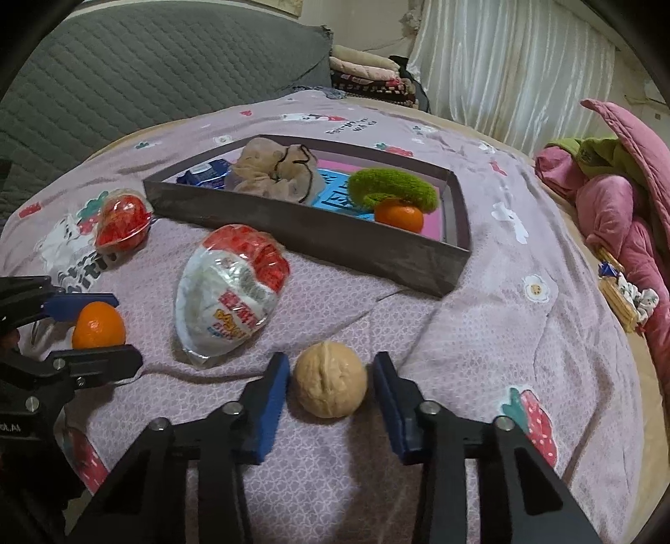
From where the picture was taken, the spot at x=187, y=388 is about 10 cm away.
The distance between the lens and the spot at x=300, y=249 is 18 cm.
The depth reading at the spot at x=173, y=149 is 35 cm.
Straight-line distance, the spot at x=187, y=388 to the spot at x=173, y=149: 45 cm.
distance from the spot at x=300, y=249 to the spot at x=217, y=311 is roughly 9 cm
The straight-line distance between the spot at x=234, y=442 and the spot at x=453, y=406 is 10 cm.
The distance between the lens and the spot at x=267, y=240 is 13 cm.
